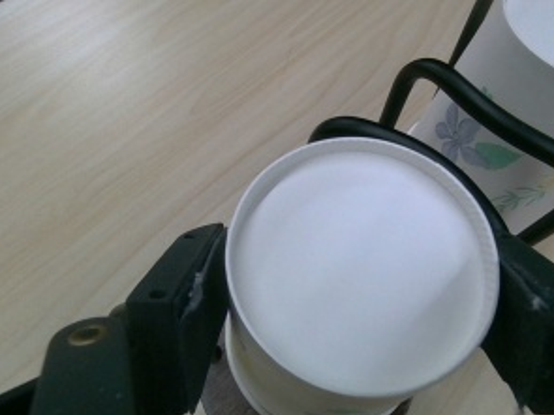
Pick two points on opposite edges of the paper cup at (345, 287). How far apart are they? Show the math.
Real size ≈ 5.2 cm
Endpoints: (232, 290), (497, 285)
Size in pixels = √((497 - 232)² + (290 - 285)²) = 265 px
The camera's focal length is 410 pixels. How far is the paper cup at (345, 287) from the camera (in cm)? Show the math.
Distance from the camera = focal length × real size / size in pixels = 410 × 5.2 / 265 = 8.0 cm
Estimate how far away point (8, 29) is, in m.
0.289
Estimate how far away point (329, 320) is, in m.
0.078
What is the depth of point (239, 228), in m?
0.085
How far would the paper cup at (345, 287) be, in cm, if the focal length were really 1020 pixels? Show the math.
Distance from the camera = focal length × real size / size in pixels = 1020 × 5.2 / 265 = 20.0 cm
